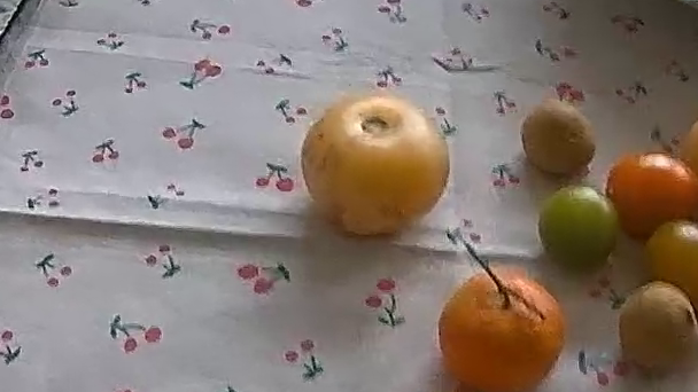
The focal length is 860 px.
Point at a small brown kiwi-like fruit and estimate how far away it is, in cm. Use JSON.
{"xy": [557, 140], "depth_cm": 31.3}
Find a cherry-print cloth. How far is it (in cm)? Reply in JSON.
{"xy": [123, 253], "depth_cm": 29.2}
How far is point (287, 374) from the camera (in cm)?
26.7
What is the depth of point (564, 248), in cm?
28.8
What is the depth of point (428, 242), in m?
0.300
